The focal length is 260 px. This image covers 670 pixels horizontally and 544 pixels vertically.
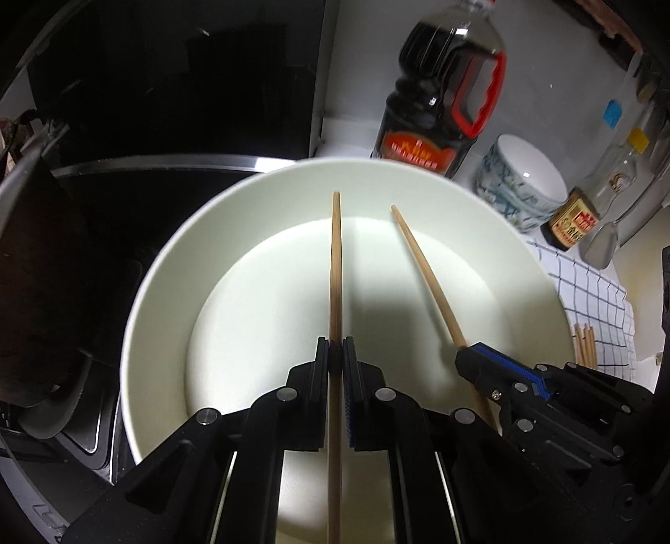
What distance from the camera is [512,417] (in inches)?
2.93

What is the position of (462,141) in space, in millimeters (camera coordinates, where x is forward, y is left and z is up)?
(198, -121, 133)

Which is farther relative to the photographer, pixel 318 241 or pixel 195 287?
pixel 318 241

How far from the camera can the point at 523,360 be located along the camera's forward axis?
6.78 inches

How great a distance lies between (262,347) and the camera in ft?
0.525

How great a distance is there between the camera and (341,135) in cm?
30.6

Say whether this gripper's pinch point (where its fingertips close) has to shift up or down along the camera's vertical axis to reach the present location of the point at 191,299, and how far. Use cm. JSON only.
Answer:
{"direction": "up", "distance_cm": 2.2}

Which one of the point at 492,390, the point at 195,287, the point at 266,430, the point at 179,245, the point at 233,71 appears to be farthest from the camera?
the point at 233,71

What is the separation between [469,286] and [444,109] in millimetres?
164

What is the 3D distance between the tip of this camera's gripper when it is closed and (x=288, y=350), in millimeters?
45

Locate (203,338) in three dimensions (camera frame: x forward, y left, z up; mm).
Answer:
(155, 89, -40)

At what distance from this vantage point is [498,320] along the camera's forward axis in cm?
19.4

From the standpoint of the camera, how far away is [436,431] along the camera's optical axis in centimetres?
6.7

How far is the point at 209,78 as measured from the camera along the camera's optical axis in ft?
0.587

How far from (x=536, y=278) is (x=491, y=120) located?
233 mm

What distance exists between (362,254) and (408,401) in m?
0.141

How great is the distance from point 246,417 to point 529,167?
37.5 cm

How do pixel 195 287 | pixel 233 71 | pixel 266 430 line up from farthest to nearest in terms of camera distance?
pixel 233 71 → pixel 195 287 → pixel 266 430

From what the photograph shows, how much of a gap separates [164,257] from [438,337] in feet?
0.623

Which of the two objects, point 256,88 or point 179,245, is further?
point 256,88

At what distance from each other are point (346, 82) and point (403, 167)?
0.579ft

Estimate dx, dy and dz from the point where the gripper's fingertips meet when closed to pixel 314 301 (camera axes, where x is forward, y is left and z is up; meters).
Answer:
(0.049, 0.014, 0.020)

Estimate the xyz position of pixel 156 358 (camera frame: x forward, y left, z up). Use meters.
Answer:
(0.116, 0.101, -0.045)

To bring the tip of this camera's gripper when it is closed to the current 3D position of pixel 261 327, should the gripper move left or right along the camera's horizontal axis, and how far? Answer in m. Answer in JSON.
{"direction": "left", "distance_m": 0.049}

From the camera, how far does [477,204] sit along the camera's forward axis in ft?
0.586

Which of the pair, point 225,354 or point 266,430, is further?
point 225,354

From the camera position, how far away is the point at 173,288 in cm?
13.1
